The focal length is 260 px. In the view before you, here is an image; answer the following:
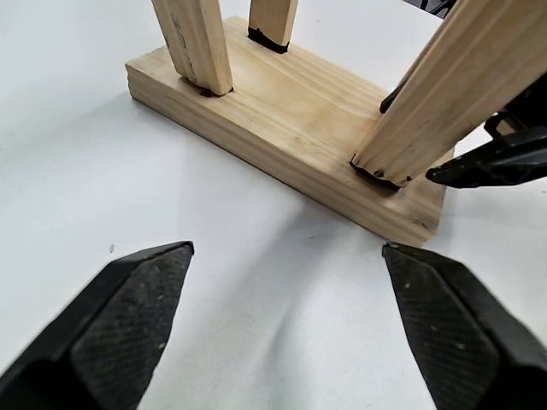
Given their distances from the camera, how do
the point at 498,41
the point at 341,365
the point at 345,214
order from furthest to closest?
the point at 345,214
the point at 341,365
the point at 498,41

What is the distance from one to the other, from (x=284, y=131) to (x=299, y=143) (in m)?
0.015

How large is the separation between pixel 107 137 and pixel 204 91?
0.236 feet

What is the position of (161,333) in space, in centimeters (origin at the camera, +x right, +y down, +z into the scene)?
(-3.5, 3.2, 7.5)

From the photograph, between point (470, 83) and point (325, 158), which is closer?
point (470, 83)

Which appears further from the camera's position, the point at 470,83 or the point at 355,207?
the point at 355,207

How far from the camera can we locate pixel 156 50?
0.642ft

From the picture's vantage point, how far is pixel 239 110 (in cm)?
17.8

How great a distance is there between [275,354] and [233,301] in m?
0.033

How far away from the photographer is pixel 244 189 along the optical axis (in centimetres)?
17.6

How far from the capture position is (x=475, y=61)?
0.329 ft

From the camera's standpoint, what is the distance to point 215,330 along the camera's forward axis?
0.128 m

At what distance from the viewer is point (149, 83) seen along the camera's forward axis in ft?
0.595

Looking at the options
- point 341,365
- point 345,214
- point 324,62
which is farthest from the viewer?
point 324,62

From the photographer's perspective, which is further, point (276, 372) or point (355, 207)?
point (355, 207)

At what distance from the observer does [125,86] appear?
20.2 centimetres

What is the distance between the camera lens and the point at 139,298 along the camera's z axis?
6.5cm

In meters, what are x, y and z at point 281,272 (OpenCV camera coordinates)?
(0.000, 0.028, 0.150)

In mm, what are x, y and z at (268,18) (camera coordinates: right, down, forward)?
(-11, -176, 220)

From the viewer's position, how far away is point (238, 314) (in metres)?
0.134

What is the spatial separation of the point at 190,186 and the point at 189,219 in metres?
0.025

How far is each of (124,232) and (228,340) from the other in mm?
81

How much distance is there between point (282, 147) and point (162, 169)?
0.261ft
